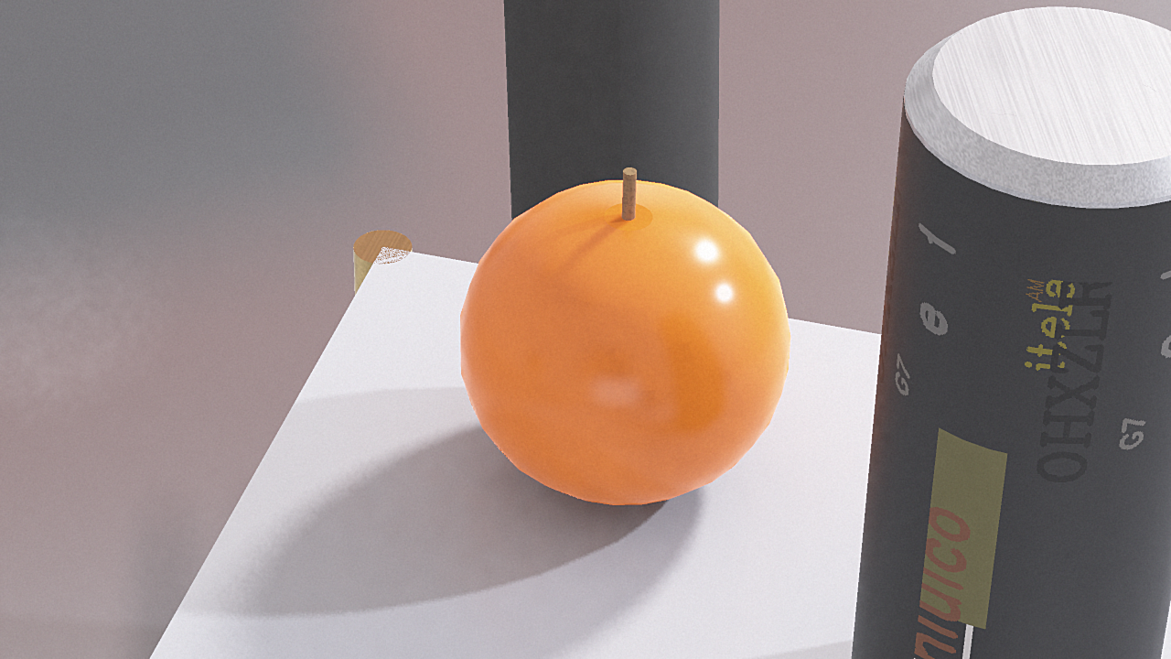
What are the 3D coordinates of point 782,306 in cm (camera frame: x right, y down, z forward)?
(3.7, -0.4, 59.7)

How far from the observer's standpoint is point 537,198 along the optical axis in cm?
108.1

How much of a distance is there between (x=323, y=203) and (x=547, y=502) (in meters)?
0.932

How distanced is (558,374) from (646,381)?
0.63 inches

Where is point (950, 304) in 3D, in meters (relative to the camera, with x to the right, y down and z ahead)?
(0.056, -0.004, 0.488)

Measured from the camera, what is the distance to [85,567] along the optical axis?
1.316 metres

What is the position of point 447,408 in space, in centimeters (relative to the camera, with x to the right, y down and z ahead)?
(-2.8, 1.6, 63.5)

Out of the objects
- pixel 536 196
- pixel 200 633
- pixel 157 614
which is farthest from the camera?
pixel 157 614

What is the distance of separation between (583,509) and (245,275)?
0.889 m

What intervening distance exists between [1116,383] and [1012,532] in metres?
0.033

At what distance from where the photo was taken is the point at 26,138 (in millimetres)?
1572

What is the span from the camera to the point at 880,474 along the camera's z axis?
1.717 ft

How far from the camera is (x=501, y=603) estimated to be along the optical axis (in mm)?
589

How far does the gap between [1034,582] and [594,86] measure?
553 millimetres

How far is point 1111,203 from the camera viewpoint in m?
0.467

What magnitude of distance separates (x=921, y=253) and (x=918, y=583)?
0.063 m

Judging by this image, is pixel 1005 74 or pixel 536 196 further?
pixel 536 196

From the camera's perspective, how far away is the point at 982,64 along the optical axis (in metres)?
0.490

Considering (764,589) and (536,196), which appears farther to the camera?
(536,196)

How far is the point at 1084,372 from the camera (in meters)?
0.486

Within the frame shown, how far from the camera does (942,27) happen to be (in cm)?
167.3

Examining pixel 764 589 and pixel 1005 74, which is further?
pixel 764 589

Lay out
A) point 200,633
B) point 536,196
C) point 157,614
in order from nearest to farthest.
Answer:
point 200,633 < point 536,196 < point 157,614
